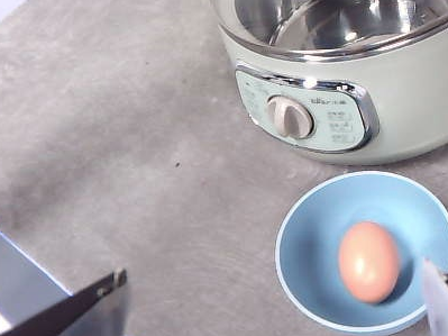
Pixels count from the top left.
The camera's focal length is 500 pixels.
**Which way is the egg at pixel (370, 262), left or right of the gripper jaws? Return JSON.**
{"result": "right"}

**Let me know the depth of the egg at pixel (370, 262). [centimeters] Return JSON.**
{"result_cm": 34.9}

